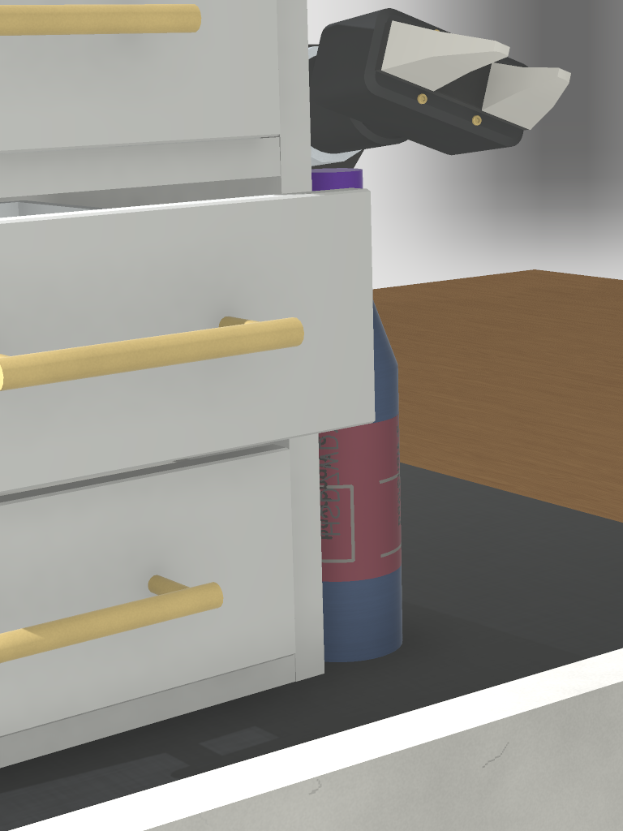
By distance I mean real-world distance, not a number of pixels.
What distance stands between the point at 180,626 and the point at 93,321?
0.567ft

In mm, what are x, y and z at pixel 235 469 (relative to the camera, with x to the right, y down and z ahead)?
(-33, 23, 766)

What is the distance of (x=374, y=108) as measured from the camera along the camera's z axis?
88.0cm

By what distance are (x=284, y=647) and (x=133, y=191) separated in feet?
0.78

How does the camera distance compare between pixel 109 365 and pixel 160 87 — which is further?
pixel 160 87

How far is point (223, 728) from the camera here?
765mm

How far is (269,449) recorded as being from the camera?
2.555 ft

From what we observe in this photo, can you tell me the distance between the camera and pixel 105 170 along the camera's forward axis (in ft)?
2.36

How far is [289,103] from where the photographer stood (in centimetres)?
77.0

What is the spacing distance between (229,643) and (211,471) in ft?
0.26

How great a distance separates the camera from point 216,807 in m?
0.43

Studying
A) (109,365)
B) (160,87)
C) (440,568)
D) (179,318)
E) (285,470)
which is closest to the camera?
(109,365)

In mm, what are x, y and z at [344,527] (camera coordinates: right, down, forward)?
(15, 52, 831)

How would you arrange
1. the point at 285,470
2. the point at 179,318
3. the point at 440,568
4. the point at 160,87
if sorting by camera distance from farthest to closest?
the point at 440,568 > the point at 285,470 > the point at 160,87 > the point at 179,318

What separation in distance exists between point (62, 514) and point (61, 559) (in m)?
0.02

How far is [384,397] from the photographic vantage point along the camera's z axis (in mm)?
829

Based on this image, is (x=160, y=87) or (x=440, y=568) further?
(x=440, y=568)

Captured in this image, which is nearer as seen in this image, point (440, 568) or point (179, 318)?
point (179, 318)

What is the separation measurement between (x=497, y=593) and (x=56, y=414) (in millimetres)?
373

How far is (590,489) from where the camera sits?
3629 millimetres

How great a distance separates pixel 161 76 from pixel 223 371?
0.13m

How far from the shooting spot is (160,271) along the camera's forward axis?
2.155 feet

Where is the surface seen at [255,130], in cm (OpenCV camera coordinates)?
(-2.4, -12.0, 74.7)
